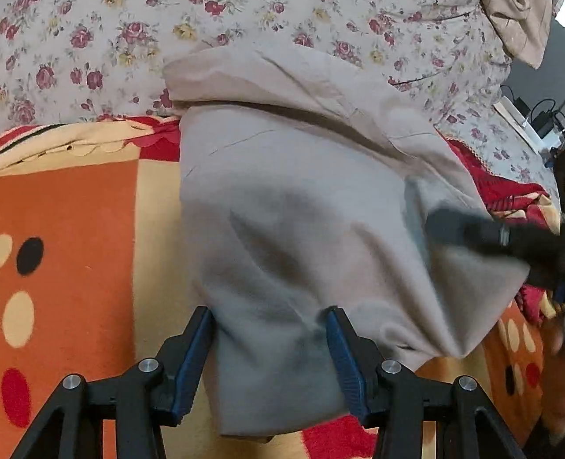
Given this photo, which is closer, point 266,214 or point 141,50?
point 266,214

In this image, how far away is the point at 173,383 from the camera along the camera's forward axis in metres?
0.07

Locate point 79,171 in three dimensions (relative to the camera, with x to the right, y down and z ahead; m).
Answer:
(-0.190, -0.059, 0.201)

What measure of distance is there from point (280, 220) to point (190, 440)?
0.399ft

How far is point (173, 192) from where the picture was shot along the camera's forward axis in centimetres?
20.6

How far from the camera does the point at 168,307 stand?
14.5 centimetres

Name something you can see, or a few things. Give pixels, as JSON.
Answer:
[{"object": "rose-patterned floral sheet", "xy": [97, 29]}, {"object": "large grey-beige soft cotton garment", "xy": [308, 209]}]

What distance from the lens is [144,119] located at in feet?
0.84

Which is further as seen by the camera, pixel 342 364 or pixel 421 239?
pixel 421 239

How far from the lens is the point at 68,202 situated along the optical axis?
173mm

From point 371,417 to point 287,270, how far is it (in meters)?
0.07

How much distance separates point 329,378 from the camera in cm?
10.0

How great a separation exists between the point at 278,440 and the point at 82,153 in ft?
0.99

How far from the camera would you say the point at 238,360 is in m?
0.10

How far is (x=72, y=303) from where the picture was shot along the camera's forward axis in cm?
12.5

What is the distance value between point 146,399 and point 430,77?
0.52 metres

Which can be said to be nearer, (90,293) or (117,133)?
(90,293)

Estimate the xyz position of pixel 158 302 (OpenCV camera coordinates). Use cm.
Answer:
(-7.3, 4.3, 14.5)
